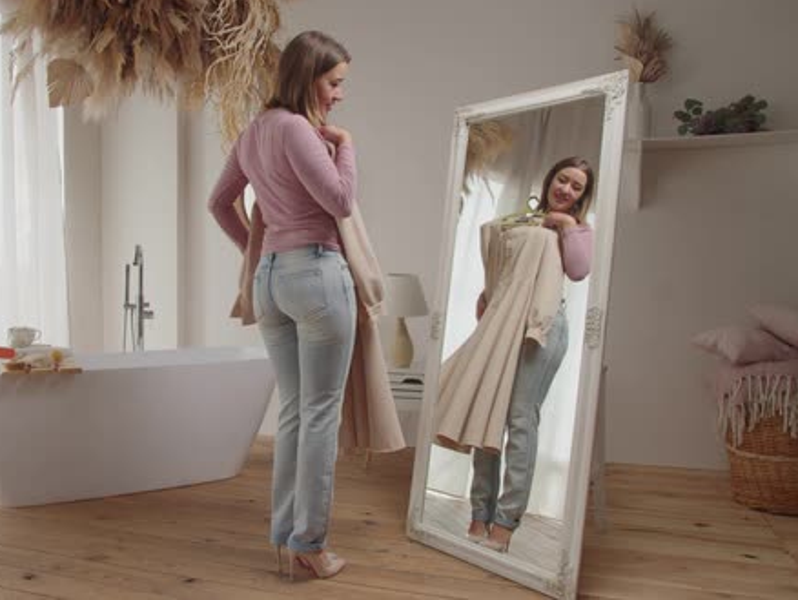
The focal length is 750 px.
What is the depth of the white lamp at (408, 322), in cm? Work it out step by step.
Edges: (408, 273), (404, 371)
Actual span ≈ 41.5 cm
Span in the image = √((408 - 404)² + (371 - 273)²) = 98 px
Distance from the camera = focal length × actual span / span in the image = 750 × 41.5 / 98 = 317.6 cm
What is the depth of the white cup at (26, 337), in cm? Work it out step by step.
Edges: (7, 335), (40, 335)
Actual span ≈ 12.2 cm
Span in the image = 40 - 7 = 33 px
Distance from the camera = focal length × actual span / span in the image = 750 × 12.2 / 33 = 277.3 cm
